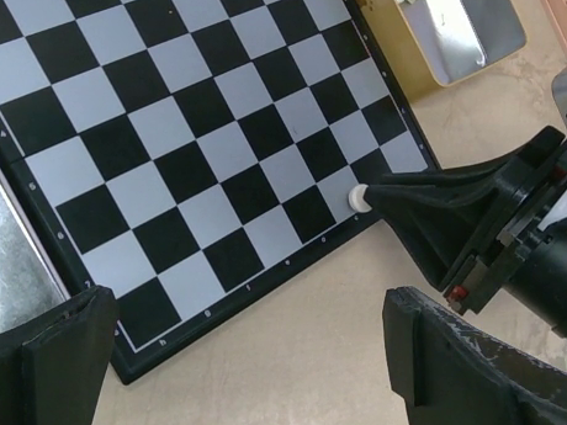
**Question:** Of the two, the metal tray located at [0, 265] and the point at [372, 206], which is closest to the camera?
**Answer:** The metal tray located at [0, 265].

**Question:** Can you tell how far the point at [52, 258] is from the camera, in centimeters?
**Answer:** Approx. 29.7 centimeters.

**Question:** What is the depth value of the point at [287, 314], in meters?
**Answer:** Approx. 0.367 meters.

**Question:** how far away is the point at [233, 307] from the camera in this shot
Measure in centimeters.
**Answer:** Approx. 33.5 centimeters.

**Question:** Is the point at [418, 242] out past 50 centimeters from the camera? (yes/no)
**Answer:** No.

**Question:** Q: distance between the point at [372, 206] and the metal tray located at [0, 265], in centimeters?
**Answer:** Approx. 22.6 centimeters.

